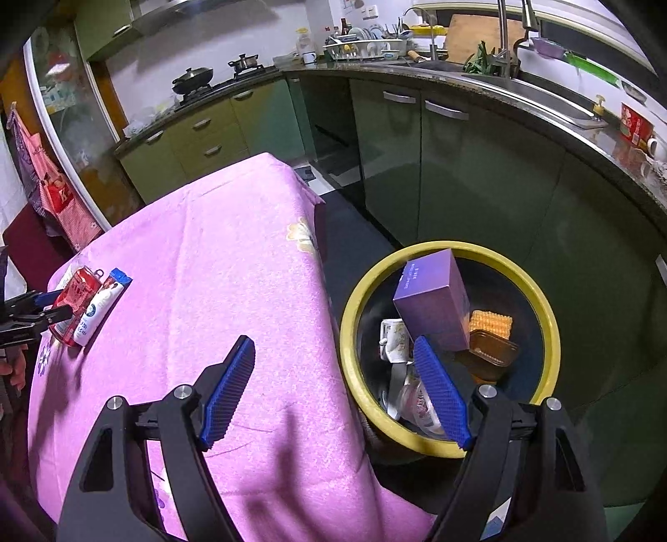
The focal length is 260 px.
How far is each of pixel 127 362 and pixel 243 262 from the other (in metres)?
0.17

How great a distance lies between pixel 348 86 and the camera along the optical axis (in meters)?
0.79

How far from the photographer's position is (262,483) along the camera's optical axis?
123mm

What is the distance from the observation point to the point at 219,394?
0.07 m

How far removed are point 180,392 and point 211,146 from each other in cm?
182.5

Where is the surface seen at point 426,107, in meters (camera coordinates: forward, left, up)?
(0.496, -0.232, 0.409)

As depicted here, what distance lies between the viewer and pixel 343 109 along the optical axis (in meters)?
0.93

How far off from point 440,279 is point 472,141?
17.52 inches

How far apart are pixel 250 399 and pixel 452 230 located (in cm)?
71.0

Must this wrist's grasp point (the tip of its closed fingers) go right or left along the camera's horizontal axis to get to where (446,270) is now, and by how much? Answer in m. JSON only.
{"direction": "right", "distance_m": 0.106}

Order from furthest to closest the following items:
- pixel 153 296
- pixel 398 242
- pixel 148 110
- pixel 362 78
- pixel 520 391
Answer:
1. pixel 148 110
2. pixel 398 242
3. pixel 362 78
4. pixel 153 296
5. pixel 520 391

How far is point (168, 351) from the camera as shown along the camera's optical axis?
199 mm

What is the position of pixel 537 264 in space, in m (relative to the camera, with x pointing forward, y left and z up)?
(0.426, -0.452, 0.025)

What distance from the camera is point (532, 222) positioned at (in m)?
0.40

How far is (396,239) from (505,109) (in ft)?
2.70

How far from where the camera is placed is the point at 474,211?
56.7 centimetres

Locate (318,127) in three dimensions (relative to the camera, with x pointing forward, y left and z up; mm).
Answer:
(1297, 69, 848)

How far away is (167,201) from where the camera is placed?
354 mm

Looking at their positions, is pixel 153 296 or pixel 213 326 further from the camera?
pixel 153 296

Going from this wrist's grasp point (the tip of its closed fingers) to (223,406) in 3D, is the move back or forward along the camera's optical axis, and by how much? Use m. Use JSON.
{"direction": "back", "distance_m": 0.055}

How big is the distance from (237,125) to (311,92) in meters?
0.62

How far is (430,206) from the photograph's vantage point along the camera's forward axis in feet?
2.45

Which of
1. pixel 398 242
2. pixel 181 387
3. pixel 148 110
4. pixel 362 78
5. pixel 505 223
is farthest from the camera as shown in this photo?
pixel 148 110

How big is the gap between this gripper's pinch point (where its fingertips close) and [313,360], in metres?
0.06

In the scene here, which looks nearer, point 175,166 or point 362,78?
point 362,78

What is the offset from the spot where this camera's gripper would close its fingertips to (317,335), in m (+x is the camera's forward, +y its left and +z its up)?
(0.061, 0.011, -0.009)

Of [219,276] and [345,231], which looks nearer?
[219,276]
